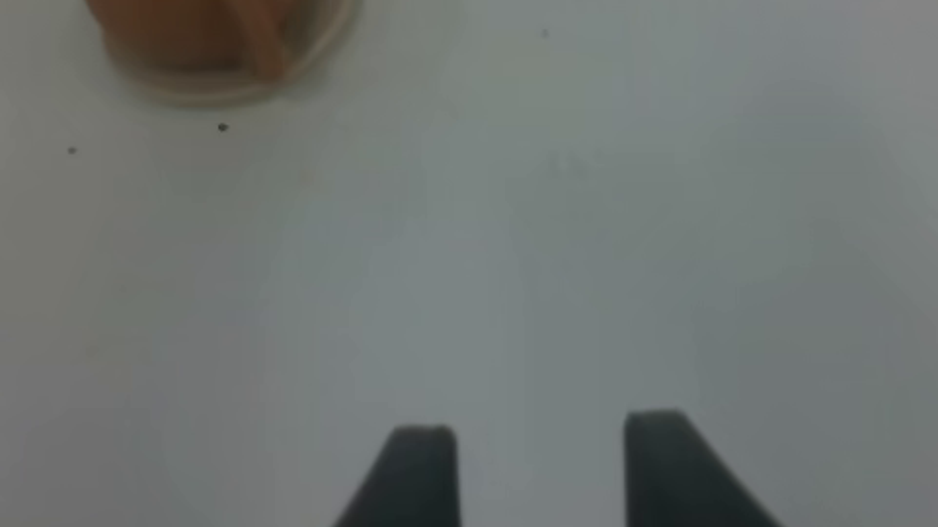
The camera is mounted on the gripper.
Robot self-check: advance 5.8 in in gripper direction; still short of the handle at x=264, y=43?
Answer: Yes.
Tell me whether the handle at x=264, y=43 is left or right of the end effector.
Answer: That's left.
